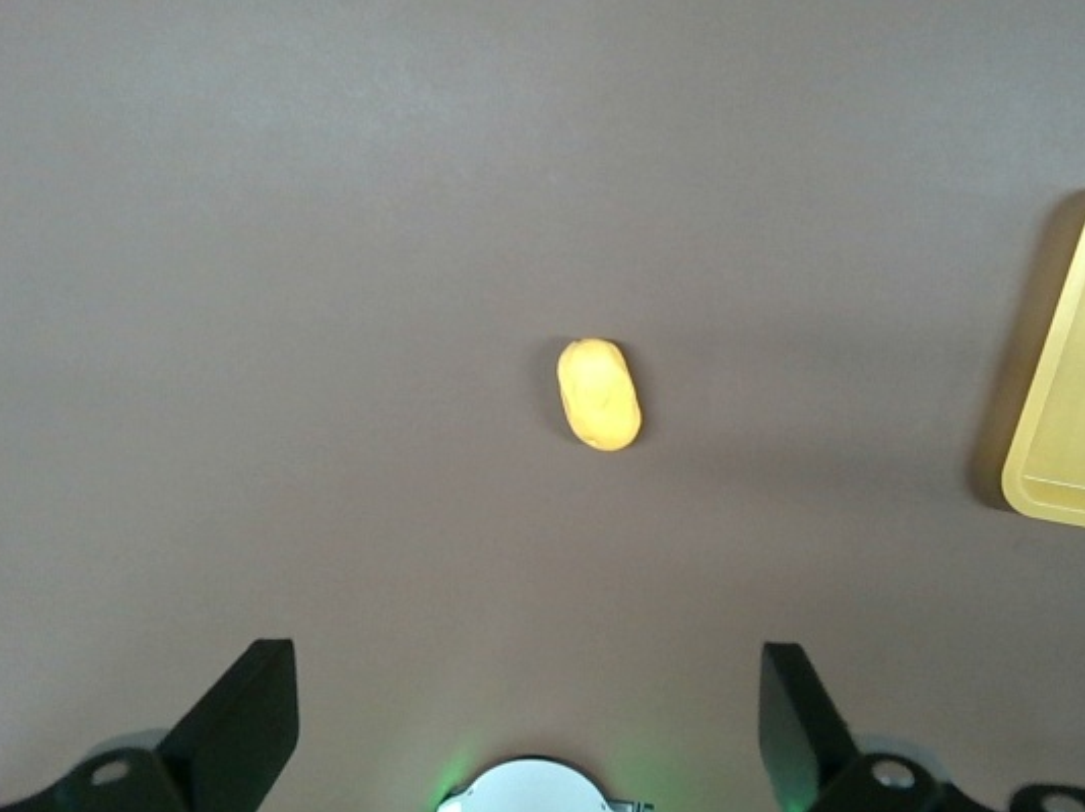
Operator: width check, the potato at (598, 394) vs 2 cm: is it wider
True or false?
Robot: True
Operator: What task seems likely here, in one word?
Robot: grasping
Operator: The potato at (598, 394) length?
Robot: Approx. 8.7 cm
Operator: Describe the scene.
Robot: A small, yellow, rounded oblong object lies on a plain grey-brown surface. Part of a yellow tray shows at the right edge. Two dark gripper fingers and a white rounded part with a green glow are at the bottom.
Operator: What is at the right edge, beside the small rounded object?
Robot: a yellow tray
